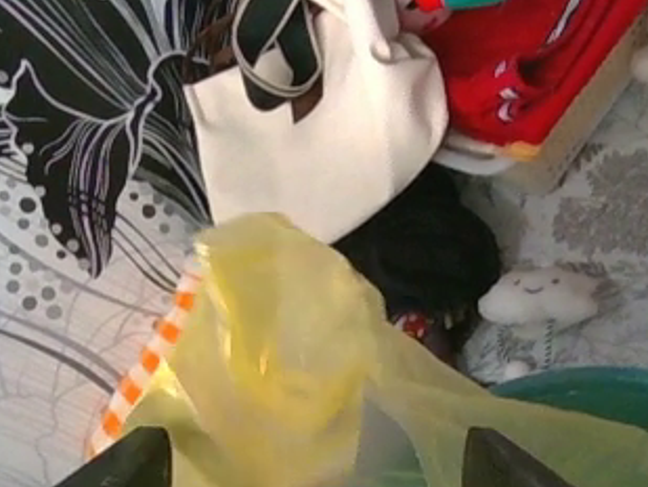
| point (535, 297) depth (centimeters) | 65.1 |
| point (470, 7) z-depth (centimeters) | 68.5 |
| depth at point (625, 286) (centimeters) | 64.9 |
